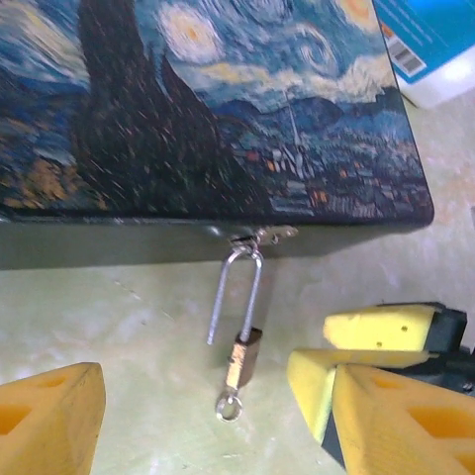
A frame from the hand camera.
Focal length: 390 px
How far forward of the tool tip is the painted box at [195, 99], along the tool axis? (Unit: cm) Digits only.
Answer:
10.4
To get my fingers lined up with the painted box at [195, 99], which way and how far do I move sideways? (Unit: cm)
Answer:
left: 1.1
